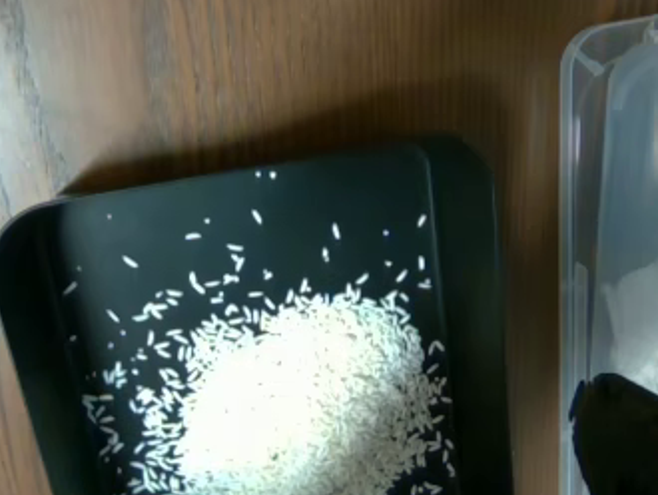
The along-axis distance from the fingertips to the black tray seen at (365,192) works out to 179 mm.
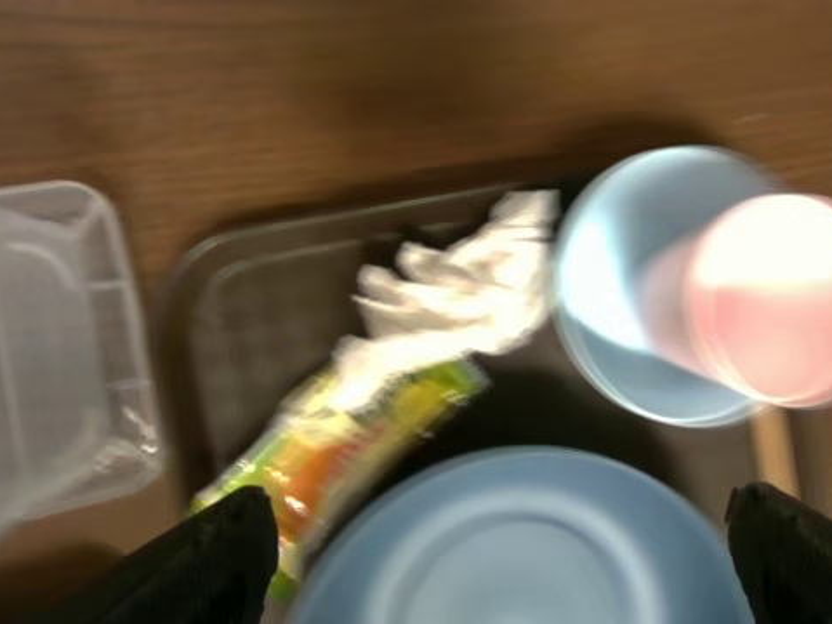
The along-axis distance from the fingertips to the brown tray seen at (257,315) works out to 166 mm.
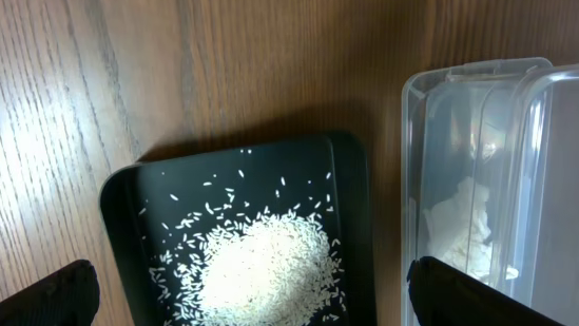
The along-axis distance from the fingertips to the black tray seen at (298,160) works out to 180 mm.
